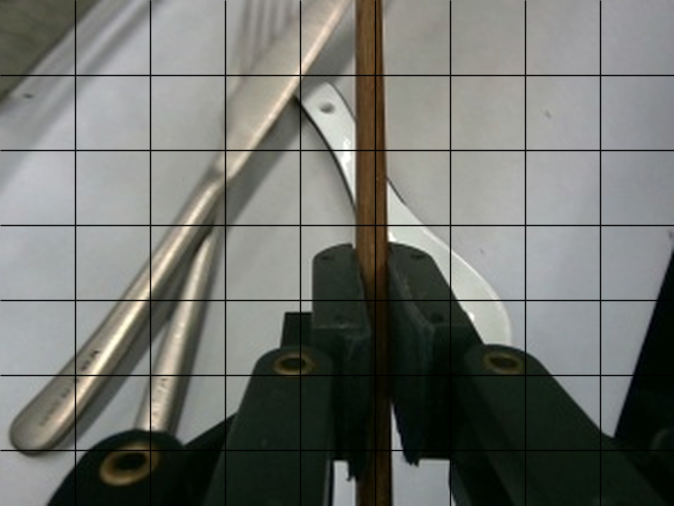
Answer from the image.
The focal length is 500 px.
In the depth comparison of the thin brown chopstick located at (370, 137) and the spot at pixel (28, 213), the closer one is the thin brown chopstick located at (370, 137).
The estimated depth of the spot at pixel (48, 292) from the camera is 178 millimetres.
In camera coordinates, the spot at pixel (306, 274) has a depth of 182 millimetres.
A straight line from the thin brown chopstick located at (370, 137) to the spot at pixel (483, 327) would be 80 millimetres long.
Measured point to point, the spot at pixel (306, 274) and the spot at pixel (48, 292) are 94 millimetres apart.
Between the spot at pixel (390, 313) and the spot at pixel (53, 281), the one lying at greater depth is the spot at pixel (53, 281).
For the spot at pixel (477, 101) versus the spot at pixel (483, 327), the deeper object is the spot at pixel (477, 101).
